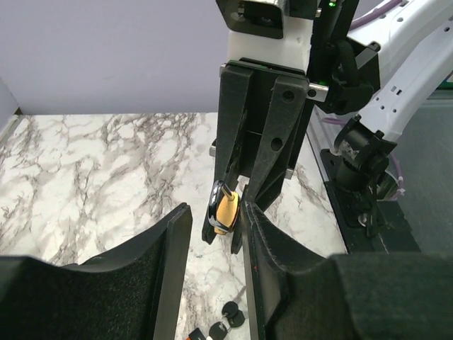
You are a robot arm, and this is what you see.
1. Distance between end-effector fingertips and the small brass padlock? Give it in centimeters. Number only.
4.0
